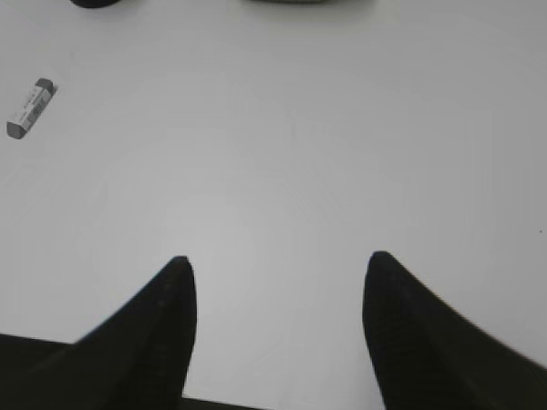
<question>Quick one: lateral offset from the jaws to the grey-and-white eraser (centimeters)? Tell me briefly.</question>
<answer>It's 23.5cm to the left.</answer>
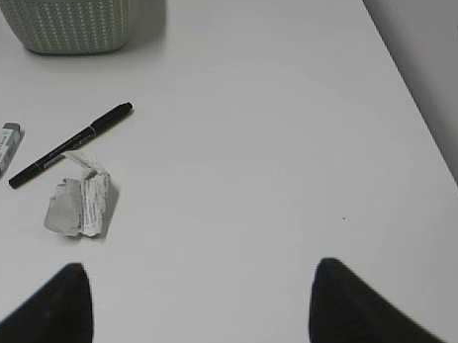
<question>Quick one: lateral offset from the jaws to the pen holder located at <56, 15> (centimeters)? Tell me briefly.</question>
<answer>It's 13.7cm to the left.</answer>
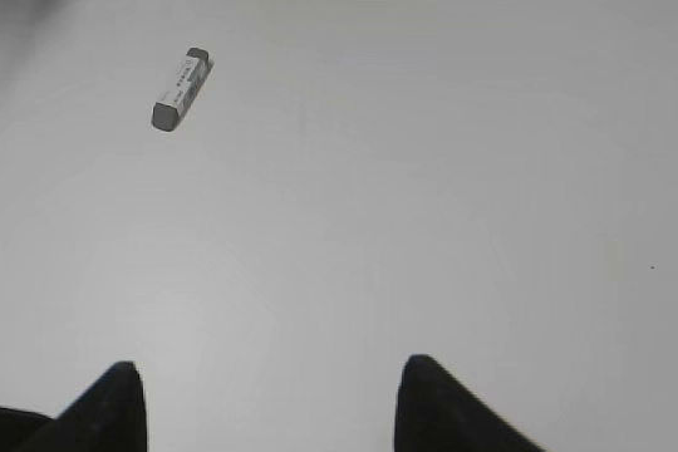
<question>Quick one: lateral offset from the jaws to the grey-and-white eraser located at <177, 99> (centimeters)? Tell me briefly.</question>
<answer>It's 5.6cm to the left.</answer>
